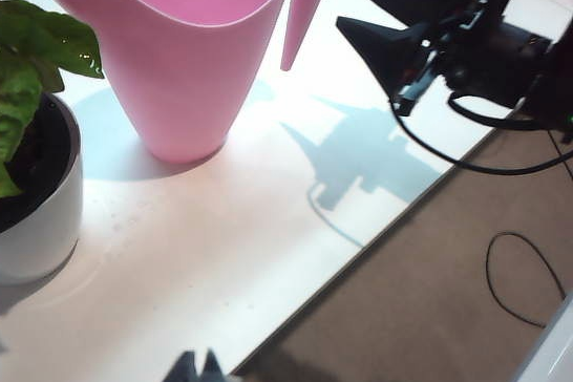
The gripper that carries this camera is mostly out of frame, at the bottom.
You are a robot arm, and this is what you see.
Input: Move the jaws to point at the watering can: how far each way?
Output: 5 cm to the left; 1 cm up
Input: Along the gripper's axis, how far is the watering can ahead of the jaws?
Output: Approx. 37 cm
